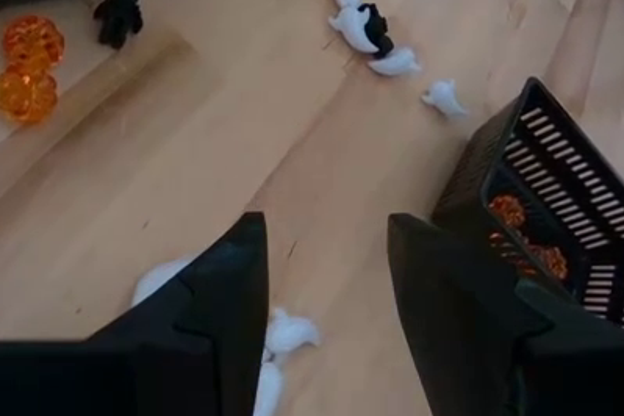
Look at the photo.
Does nudging the white ghost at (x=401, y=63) toward the right edge of the picture mean closing in on the black spider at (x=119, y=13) sideways?
no
Sweeping across the image from its left edge, which of the black spider or the white ghost would the gripper draw level with first?
the black spider
